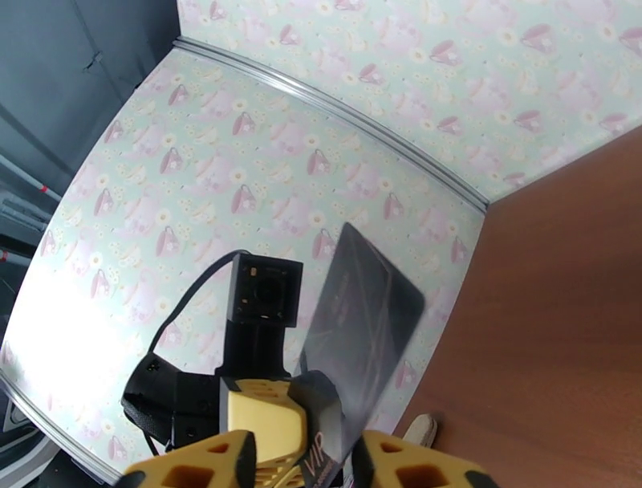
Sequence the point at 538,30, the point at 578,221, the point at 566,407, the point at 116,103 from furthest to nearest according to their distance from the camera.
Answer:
the point at 116,103
the point at 578,221
the point at 538,30
the point at 566,407

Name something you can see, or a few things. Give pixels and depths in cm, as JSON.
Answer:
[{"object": "dark credit card", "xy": [364, 322], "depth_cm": 8.2}]

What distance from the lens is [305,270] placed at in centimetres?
69.3

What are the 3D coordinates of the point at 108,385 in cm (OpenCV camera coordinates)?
(-42.7, 24.6, 57.1)

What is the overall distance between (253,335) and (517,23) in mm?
544

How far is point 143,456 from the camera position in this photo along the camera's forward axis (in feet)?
1.82

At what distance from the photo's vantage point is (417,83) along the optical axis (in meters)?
0.56

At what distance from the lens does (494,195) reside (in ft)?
2.36

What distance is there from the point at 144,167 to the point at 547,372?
2.728 feet

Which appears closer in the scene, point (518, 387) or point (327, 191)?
point (518, 387)

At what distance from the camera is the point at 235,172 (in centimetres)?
69.5

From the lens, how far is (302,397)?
0.11m

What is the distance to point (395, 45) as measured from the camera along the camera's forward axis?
502 millimetres

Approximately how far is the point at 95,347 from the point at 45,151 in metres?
2.00

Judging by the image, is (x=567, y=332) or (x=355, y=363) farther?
(x=567, y=332)

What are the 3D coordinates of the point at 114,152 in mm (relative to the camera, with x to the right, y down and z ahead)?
(-468, -270, 651)

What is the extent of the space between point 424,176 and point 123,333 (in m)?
0.77

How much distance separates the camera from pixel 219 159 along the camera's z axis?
693 millimetres
